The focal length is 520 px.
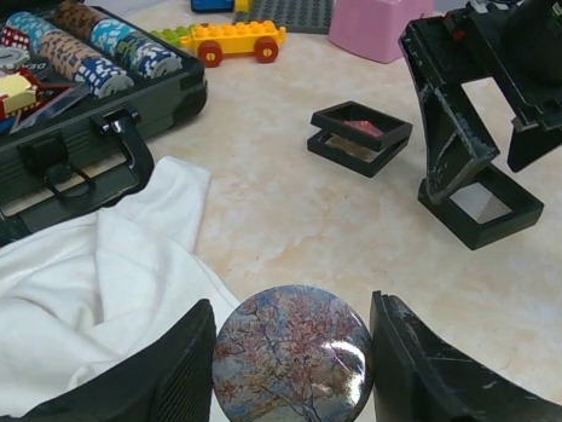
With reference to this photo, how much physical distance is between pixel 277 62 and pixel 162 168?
0.824 feet

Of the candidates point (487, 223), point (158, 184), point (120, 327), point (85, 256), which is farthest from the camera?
point (158, 184)

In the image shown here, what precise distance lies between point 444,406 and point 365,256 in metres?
0.307

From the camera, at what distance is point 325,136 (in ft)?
1.579

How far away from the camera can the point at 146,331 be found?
0.313 meters

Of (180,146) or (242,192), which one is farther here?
(180,146)

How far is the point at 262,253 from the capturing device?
15.01 inches

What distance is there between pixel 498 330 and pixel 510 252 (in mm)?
78

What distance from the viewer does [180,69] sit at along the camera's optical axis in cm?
48.3

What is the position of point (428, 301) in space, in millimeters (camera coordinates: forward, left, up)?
(348, -100, -62)

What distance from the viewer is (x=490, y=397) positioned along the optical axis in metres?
0.080

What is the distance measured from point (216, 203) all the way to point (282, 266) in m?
0.087

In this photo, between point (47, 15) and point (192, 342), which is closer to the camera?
point (192, 342)

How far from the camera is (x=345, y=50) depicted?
0.642m

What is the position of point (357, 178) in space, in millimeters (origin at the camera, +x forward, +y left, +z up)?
(450, -66, 28)

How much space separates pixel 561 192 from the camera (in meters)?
0.438

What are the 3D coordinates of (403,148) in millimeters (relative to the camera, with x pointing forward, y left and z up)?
(484, -113, 58)

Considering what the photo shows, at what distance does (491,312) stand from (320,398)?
0.254m

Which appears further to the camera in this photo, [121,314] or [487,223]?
[487,223]

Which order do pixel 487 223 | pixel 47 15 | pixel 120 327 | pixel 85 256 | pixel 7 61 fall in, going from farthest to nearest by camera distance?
pixel 47 15 > pixel 7 61 > pixel 487 223 > pixel 85 256 > pixel 120 327

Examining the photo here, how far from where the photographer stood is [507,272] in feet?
1.207

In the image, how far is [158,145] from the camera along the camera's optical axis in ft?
1.590

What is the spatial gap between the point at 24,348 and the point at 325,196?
246 mm
